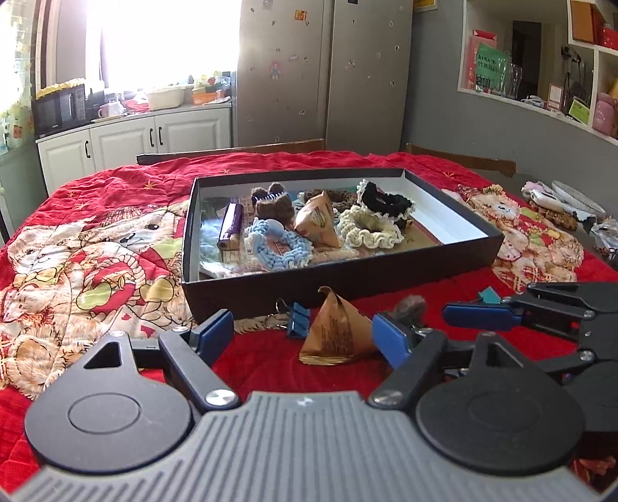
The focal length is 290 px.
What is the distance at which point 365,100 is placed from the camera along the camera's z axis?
1.34 m

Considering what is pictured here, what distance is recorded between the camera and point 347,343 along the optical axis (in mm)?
175

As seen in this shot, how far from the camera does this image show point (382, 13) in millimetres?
1093

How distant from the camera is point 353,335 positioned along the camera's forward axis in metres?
0.17

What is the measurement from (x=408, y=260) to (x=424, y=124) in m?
1.46

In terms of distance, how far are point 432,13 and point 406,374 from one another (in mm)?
1762

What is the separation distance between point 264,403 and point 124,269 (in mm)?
252

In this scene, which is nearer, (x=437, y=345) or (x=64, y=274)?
(x=437, y=345)

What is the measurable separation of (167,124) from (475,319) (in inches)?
68.95

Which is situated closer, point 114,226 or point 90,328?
point 90,328

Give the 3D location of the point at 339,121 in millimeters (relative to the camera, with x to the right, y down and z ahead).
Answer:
(170, -631, 1373)

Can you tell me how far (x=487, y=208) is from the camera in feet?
1.39

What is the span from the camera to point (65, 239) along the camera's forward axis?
10.96 inches

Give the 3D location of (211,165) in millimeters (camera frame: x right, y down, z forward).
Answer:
(-176, -148, 500)

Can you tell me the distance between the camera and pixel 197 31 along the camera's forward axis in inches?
59.45

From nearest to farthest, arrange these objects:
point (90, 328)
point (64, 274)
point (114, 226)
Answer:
point (90, 328) < point (64, 274) < point (114, 226)

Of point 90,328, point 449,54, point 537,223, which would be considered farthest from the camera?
point 449,54

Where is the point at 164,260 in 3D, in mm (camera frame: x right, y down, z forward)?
(-141, 15, 263)

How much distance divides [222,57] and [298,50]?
874 millimetres

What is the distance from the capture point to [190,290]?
0.18 metres

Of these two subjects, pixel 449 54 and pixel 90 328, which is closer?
pixel 90 328

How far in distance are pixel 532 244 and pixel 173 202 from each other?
535 millimetres

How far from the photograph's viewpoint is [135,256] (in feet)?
0.86
